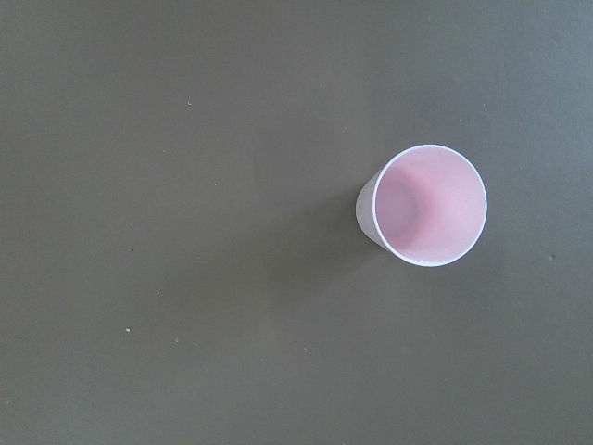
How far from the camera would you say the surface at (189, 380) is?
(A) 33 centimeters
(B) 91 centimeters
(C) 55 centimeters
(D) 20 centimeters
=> A
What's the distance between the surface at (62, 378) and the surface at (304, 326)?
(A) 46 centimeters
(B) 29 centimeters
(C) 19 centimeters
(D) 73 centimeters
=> C
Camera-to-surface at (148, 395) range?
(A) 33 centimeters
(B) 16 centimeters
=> A
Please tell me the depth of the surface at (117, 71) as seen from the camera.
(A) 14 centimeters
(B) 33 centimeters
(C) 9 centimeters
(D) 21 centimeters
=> B
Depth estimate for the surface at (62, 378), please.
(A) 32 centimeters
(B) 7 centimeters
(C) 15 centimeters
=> A
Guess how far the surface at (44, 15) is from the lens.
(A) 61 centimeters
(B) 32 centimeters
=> B
